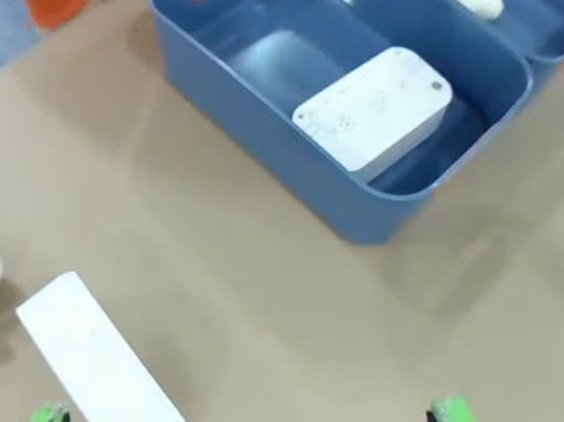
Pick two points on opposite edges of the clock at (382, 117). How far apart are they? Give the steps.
Real span ≈ 7.9 cm
Endpoints: (348, 72), (408, 151)
Apparent span = √((408 − 348)² + (151 − 72)²) = 99 px
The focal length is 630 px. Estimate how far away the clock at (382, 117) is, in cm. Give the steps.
Distance from the camera = focal length × real span / apparent span = 630 × 7.9 / 99 = 50.3 cm
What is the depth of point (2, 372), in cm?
43.7
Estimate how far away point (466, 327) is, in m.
0.472
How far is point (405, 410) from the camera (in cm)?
44.4
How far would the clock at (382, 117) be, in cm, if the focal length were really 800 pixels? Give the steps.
Distance from the camera = focal length × real span / apparent span = 800 × 7.9 / 99 = 63.8 cm
